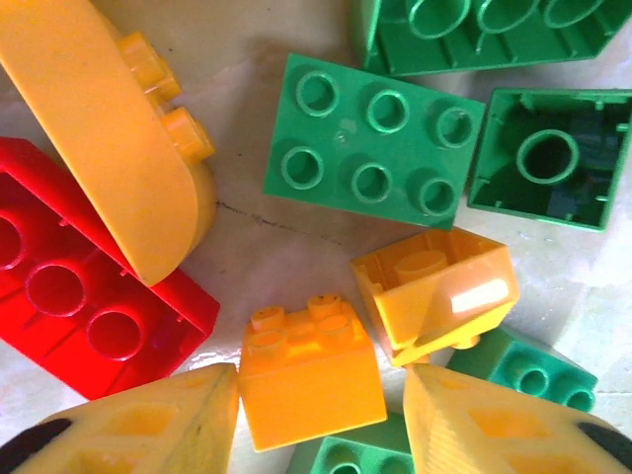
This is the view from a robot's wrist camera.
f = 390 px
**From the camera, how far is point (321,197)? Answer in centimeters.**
Maybe 9.0 cm.

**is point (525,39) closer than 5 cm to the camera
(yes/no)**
no

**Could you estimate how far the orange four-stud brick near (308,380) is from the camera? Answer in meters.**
Its depth is about 0.086 m.

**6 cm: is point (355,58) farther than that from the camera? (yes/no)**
yes

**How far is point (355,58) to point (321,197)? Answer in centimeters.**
My estimate is 4.2 cm.

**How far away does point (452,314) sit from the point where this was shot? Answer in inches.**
3.4 in from the camera.

